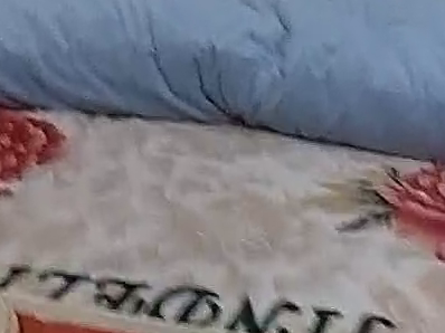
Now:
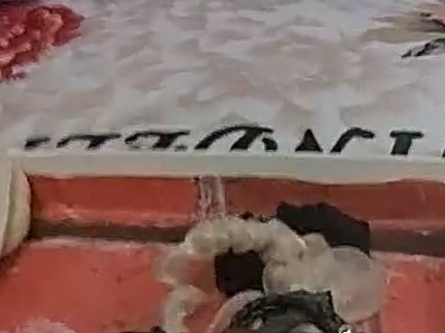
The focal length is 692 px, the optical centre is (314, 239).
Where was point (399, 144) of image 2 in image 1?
[319, 323]
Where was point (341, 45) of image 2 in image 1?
[286, 208]
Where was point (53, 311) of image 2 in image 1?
out of view
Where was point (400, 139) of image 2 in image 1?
[321, 316]
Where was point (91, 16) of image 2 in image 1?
[71, 136]
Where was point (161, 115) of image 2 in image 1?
[126, 264]
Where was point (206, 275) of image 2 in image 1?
out of view
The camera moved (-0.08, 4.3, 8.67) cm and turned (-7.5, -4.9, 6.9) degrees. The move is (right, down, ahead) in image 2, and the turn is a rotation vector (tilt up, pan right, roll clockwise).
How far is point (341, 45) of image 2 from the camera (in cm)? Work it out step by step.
In image 1: (286, 208)
Lens distortion: too large to triangulate
Depth: about 51.7 cm
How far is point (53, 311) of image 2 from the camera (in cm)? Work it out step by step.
In image 1: out of view, so can't triangulate
Depth: about 26.8 cm
